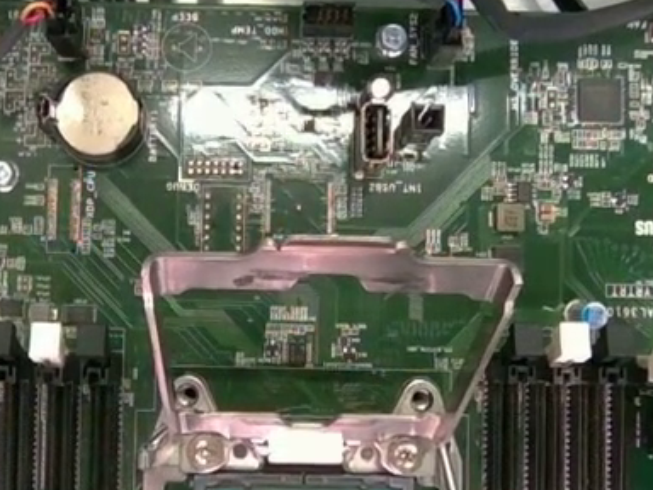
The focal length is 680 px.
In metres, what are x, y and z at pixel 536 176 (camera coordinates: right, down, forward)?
(0.051, -0.017, 0.174)

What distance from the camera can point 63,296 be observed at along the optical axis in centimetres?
15.8

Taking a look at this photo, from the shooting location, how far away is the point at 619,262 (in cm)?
17.4

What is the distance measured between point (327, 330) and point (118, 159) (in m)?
0.07

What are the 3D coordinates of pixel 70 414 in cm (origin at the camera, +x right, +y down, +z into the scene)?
(-6.0, 4.0, 15.0)

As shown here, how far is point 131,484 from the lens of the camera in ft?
0.50

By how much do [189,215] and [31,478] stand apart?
7.3 centimetres

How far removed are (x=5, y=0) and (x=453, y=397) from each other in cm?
14.7

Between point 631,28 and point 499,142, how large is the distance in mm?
45

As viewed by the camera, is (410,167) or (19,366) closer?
(19,366)

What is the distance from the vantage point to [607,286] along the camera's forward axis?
0.566ft

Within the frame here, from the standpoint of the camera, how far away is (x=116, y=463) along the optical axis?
0.15 metres

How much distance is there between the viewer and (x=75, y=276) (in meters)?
0.16

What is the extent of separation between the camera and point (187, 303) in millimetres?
161

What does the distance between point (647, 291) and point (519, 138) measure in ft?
0.16

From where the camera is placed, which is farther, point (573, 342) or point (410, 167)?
point (410, 167)

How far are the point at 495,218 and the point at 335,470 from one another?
7.2 centimetres

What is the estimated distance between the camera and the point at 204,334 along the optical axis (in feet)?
0.53

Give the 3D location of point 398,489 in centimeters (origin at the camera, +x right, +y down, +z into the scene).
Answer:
(1.7, 5.7, 15.5)

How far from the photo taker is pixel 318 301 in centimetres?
16.4
